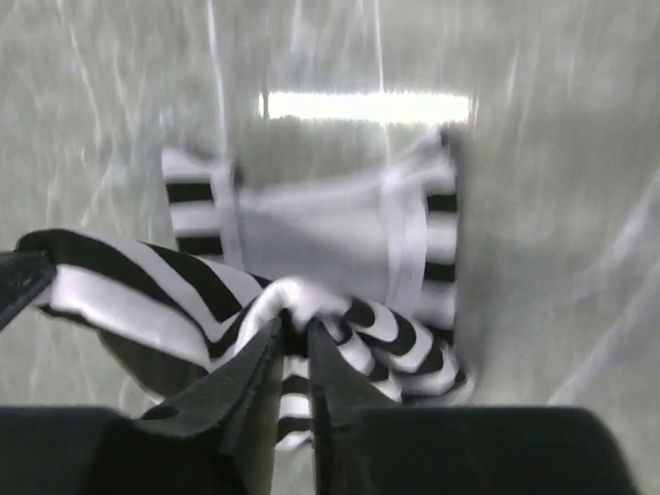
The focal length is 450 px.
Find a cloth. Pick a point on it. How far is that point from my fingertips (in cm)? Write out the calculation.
Where the fingertips would meet: at (294, 328), depth ≈ 14.9 cm
Cloth: at (353, 252), depth ≈ 27.7 cm
Forward = object depth - fingertip depth = 27.7 - 14.9 = 12.8 cm
Right of the fingertips ≈ 3.2 cm
Down from the fingertips ≈ -3.1 cm
Total distance = sqrt(forward^2 + right^2 + down^2) = sqrt(12.8^2 + 3.2^2 + (-3.1)^2) = 13.6 cm
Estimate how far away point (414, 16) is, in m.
0.223
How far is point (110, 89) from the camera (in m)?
0.331
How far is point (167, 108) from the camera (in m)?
0.312
